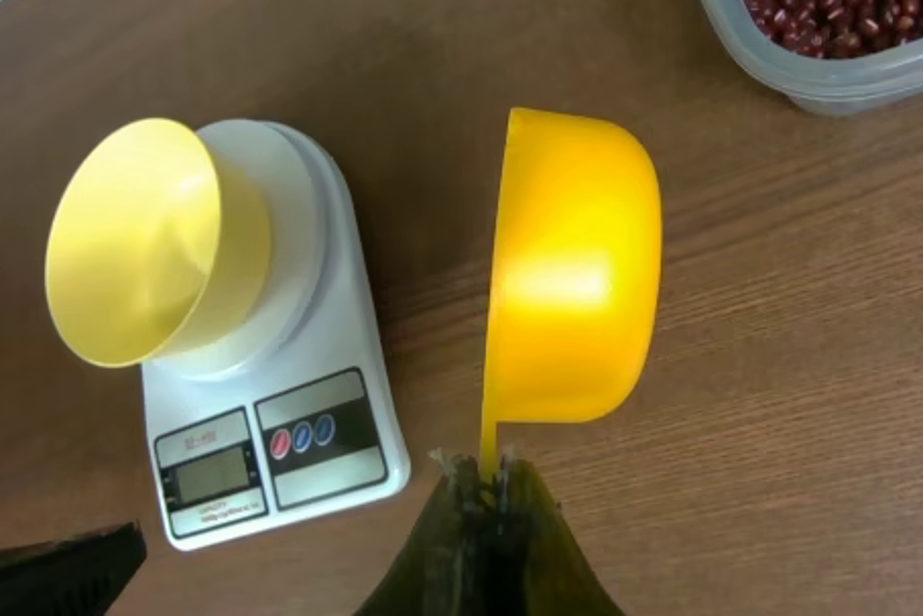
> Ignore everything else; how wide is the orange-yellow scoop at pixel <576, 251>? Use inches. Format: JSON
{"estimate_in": 1.0}
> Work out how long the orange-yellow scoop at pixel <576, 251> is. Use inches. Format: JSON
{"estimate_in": 1.9}
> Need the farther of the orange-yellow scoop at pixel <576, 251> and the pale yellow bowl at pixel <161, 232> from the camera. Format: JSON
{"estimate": "pale yellow bowl"}
